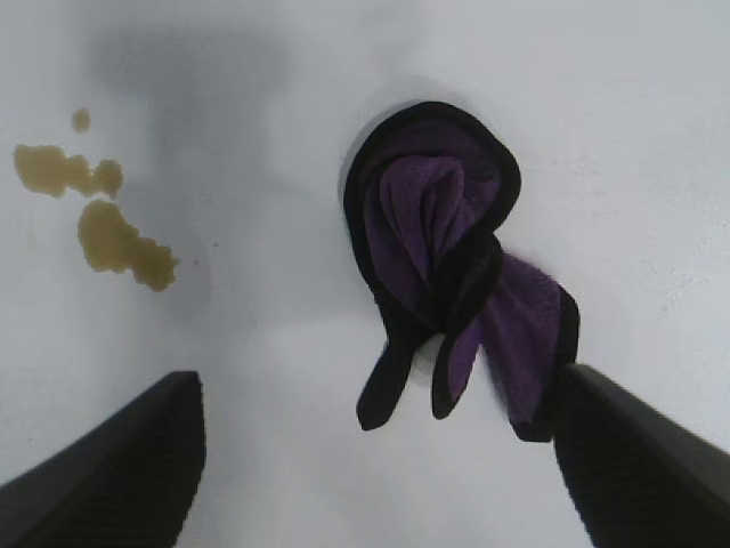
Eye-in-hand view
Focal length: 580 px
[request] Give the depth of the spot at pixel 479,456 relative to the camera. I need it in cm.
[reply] Estimated at 27.4 centimeters.
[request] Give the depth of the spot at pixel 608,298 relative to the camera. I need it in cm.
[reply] Estimated at 26.0 centimeters.
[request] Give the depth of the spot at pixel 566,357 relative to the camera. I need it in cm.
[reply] Estimated at 24.1 centimeters.
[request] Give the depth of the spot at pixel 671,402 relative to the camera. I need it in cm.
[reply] Estimated at 25.6 centimeters.
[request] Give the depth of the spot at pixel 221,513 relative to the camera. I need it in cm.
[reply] Estimated at 30.3 centimeters.
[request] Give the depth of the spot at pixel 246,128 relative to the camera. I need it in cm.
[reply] Estimated at 29.4 centimeters.
